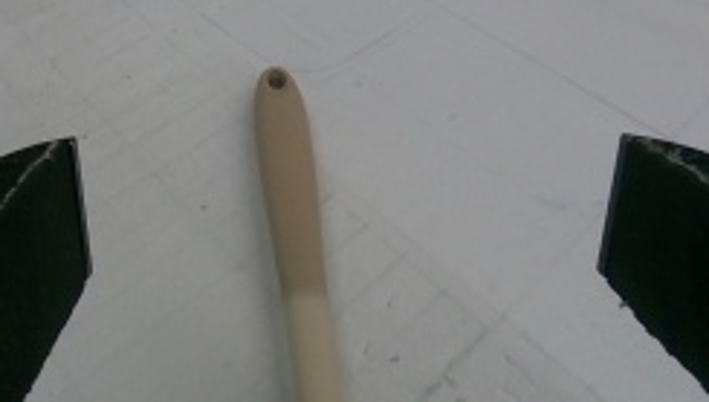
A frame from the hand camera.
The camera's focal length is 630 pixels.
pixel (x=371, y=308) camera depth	22.7 centimeters
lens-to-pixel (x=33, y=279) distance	7.7 centimeters
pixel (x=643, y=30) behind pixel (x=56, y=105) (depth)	6.2 centimeters
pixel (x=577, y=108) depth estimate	29.6 centimeters
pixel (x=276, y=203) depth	23.7 centimeters
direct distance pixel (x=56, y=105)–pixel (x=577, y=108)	23.7 centimeters
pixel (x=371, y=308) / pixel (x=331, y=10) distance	17.0 centimeters
